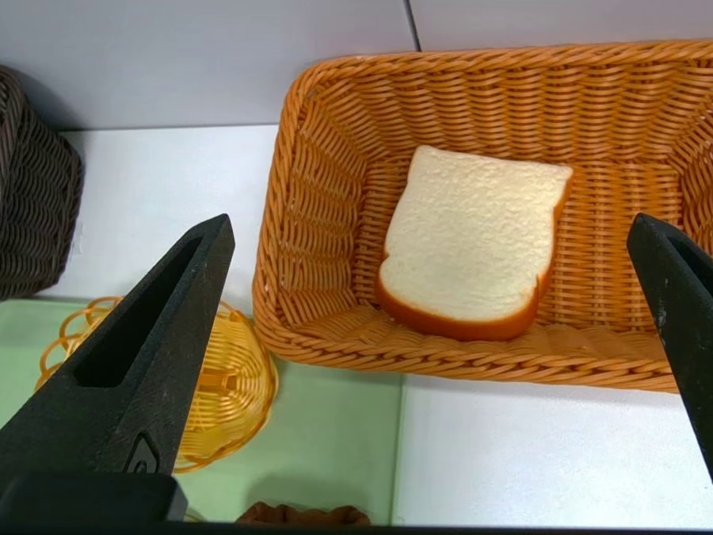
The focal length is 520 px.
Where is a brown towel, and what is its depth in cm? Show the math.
Location: (262, 513)
Edges: (245, 512), (366, 516)
Span in the image = √((366 - 245)² + (516 - 512)²) = 121 px
Physical span ≈ 7.8 cm
Distance = focal length · physical span / span in the image = 520 · 7.8 / 121 = 33.5 cm
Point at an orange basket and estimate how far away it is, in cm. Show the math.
Location: (667, 116)
Edges: (526, 48), (540, 382)
Span in the image = √((540 - 526)² + (382 - 48)²) = 334 px
Physical span ≈ 19.7 cm
Distance = focal length · physical span / span in the image = 520 · 19.7 / 334 = 30.7 cm
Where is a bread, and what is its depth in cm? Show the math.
Location: (463, 274)
Edges: (389, 225), (550, 262)
Span in the image = √((550 - 389)² + (262 - 225)²) = 165 px
Physical span ≈ 10.0 cm
Distance = focal length · physical span / span in the image = 520 · 10.0 / 165 = 31.5 cm
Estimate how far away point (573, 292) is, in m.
0.345
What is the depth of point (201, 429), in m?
0.362
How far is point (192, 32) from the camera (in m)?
0.333
